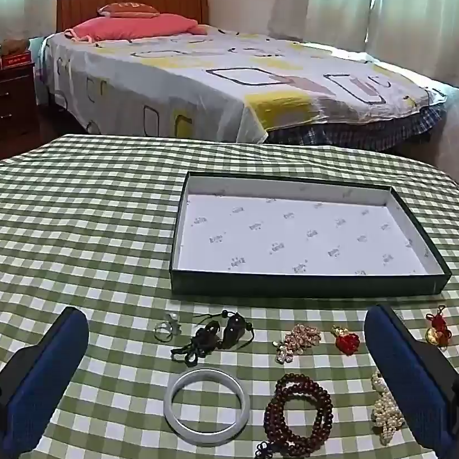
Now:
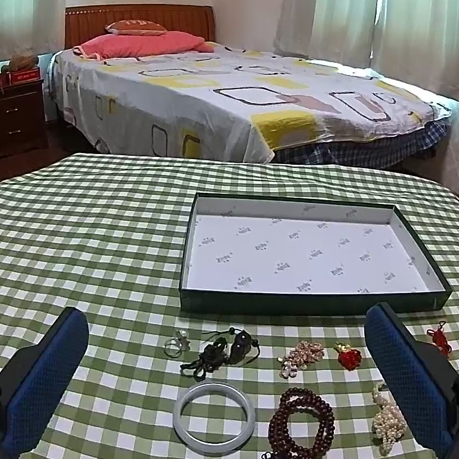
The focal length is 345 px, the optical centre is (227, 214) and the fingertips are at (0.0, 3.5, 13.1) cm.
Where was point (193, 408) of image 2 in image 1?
[185, 395]
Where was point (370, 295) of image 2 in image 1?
[367, 277]
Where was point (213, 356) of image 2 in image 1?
[206, 340]
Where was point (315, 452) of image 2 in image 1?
[313, 442]
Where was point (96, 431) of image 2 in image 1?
[84, 420]
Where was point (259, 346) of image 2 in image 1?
[253, 329]
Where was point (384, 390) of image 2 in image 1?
[384, 376]
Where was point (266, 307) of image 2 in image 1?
[260, 289]
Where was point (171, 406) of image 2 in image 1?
[162, 393]
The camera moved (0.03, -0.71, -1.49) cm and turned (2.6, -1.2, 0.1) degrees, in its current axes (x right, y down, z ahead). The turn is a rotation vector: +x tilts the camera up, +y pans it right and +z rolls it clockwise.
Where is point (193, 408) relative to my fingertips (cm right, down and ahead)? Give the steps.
In image 1: (185, 395)
Lens distortion: too large to triangulate
Depth by eye ≈ 26.2 cm
Right of the camera ≈ -3.0 cm
Down from the camera ≈ 16.7 cm
From the fingertips = (right, down, depth) − fingertips = (-3.0, 16.7, 26.2) − (0.0, 3.5, 13.1) = (-3.0, 13.2, 13.1) cm
Between the fingers? no
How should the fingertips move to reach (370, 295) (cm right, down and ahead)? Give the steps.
In image 1: (367, 277)
Lens distortion: too large to triangulate
Depth by eye ≈ 34.4 cm
Right of the camera ≈ 15.5 cm
Down from the camera ≈ 8.8 cm
From the fingertips = (right, down, depth) − fingertips = (15.5, 8.8, 34.4) − (0.0, 3.5, 13.1) = (15.5, 5.3, 21.3) cm
Between the fingers? no
